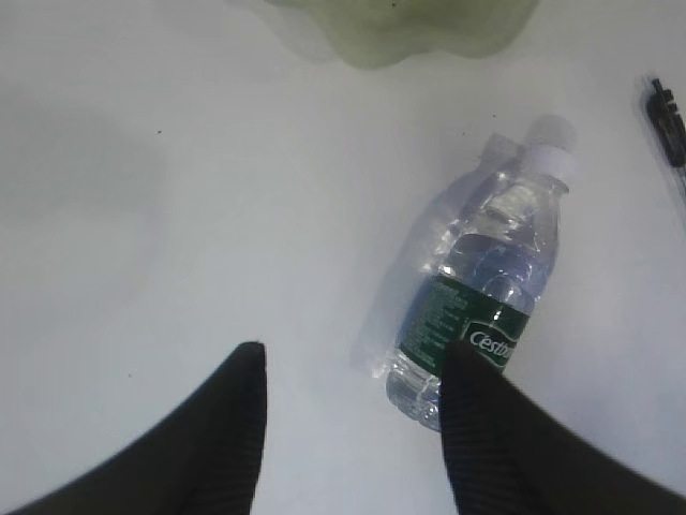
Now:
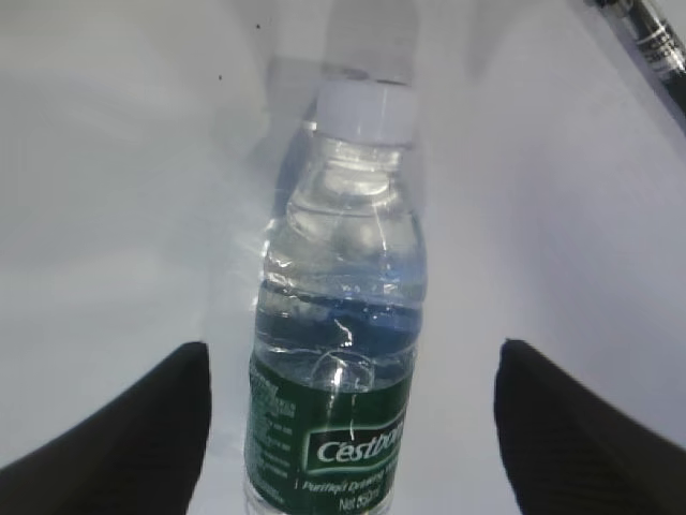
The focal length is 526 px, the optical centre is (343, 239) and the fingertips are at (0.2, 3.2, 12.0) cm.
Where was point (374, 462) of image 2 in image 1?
[496, 361]
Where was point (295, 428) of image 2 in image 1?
[461, 317]
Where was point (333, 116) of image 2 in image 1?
[537, 160]
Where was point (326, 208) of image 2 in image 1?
[516, 204]
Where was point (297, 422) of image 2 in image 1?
[464, 313]
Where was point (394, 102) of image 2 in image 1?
[571, 162]
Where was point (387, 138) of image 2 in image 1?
[563, 179]
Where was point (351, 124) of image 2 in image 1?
[547, 165]
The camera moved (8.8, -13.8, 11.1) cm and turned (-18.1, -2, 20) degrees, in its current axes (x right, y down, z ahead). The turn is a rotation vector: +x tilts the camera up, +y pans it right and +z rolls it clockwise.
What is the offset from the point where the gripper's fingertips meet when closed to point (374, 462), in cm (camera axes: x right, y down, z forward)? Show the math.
In image 1: (496, 361)
Lens distortion: small
Corrected for the turn = (496, 361) rotated by (18.1, 2, -20) degrees = (519, 133)
Disparity in y = 133 − 462 = -329 px
Pixels from centre = 133 − 239 = -106 px
Depth = (focal length × move down − pixels from centre × move ahead) / disparity = (526 × (-13.8) − (-106) × 11.1) / (-329) = (-7258.8 − (-1176.6)) / (-329) = -6082.2 / (-329) = 18.5 cm
Right of the camera = (x − centre x) × depth / focal length = (374 − 343) × 18.5 / 526 = 1.1 cm
Down from the camera = (y − centre y) × depth / focal length = (462 − 239) × 18.5 / 526 = 7.8 cm
From the fingertips = (right, down, depth) − fingertips = (1.1, 7.8, 18.5) − (0.2, 3.2, 12.0) = (0.9, 4.6, 6.5) cm
Between the fingers? no
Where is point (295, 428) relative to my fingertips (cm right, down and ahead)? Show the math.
In image 1: (461, 317)
Lens distortion: small
Corrected for the turn = (461, 317) rotated by (18.1, 2, -20) degrees = (473, 103)
Disparity in y = 103 − 428 = -325 px
Pixels from centre = 103 − 239 = -136 px
Depth = (focal length × move down − pixels from centre × move ahead) / disparity = (526 × (-13.8) − (-136) × 11.1) / (-325) = (-7258.8 − (-1509.6)) / (-325) = -5749.2 / (-325) = 17.7 cm
Right of the camera = (x − centre x) × depth / focal length = (295 − 343) × 17.7 / 526 = -1.6 cm
Down from the camera = (y − centre y) × depth / focal length = (428 − 239) × 17.7 / 526 = 6.4 cm
From the fingertips = (right, down, depth) − fingertips = (-1.6, 6.4, 17.7) − (0.2, 3.2, 12.0) = (-1.8, 3.2, 5.7) cm
Between the fingers? no
